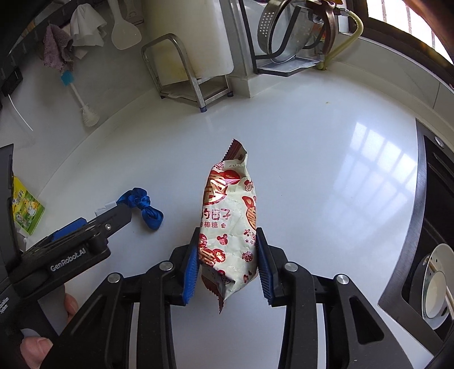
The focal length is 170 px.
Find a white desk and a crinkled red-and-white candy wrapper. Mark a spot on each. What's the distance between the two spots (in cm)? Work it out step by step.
White desk: pixel (312, 170), depth ≈ 18.0 cm
Crinkled red-and-white candy wrapper: pixel (228, 218), depth ≈ 10.6 cm
Gap across the image ≈ 10.4 cm
Depth gap = 18.0 - 10.6 = 7.4 cm
Distance = sqrt(gap across the image^2 + depth gap^2) = sqrt(10.4^2 + 7.4^2) = 12.8 cm
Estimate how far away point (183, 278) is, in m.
0.070
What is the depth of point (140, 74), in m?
0.339
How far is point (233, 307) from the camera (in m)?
0.121
